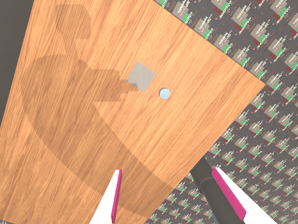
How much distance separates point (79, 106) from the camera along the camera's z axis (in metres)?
0.371

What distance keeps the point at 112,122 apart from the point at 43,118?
207 millimetres

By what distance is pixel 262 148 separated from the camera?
1.437 meters

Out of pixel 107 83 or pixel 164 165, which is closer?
pixel 107 83

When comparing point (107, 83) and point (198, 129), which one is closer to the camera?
point (107, 83)

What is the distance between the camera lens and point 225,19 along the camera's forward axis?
978 millimetres

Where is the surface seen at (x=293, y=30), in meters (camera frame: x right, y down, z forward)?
(1.109, -0.625, 1.053)

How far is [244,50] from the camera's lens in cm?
106.8

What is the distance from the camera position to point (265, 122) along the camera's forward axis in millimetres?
1328

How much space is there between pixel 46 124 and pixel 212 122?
52.3cm

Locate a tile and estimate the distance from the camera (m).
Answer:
(140, 77), 0.355 m

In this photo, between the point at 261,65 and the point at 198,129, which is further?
the point at 261,65

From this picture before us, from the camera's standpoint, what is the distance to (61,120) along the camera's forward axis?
1.249ft

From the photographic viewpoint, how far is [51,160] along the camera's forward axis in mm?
427

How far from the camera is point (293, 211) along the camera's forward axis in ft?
6.102

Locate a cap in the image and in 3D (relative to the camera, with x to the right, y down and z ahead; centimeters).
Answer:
(164, 93), at (4.2, -5.3, 36.8)

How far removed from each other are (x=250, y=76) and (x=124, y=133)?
1.341 ft

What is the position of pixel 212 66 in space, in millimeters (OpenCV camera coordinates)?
(173, -126, 366)

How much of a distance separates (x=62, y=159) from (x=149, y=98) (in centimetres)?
36.5
